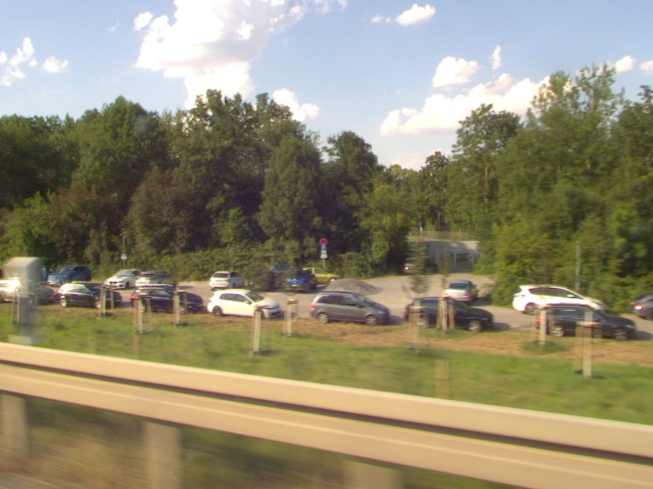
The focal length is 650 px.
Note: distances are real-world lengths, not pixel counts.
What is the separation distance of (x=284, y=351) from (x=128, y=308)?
18853mm

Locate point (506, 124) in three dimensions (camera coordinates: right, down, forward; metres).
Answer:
(16.99, -10.99, 62.32)

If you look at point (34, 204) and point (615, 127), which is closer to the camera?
point (615, 127)

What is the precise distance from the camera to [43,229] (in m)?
59.7

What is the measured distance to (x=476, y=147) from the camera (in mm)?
61126

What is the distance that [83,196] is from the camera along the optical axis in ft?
194

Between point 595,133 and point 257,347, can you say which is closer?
point 257,347

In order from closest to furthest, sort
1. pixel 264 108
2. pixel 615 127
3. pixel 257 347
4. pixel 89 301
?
pixel 257 347, pixel 89 301, pixel 615 127, pixel 264 108

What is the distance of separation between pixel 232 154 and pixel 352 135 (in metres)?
12.9

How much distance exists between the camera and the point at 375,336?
3269 centimetres

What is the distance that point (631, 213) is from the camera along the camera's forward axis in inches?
1512

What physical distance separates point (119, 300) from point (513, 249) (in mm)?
25476

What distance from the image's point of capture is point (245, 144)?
7425 centimetres

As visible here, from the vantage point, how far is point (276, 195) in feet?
201

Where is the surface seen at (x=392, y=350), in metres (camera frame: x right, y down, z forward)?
(2.55, 3.99, 25.71)

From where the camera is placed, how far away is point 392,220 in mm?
61155

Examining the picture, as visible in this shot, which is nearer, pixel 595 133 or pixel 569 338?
pixel 569 338

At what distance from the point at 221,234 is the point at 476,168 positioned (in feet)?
82.3

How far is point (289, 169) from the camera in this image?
6058 cm

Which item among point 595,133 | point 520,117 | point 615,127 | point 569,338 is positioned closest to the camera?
point 569,338

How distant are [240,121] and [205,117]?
632cm

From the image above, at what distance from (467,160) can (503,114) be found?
7.30 meters

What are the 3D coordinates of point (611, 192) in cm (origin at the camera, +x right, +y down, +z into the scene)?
(1777, -313, 4176)
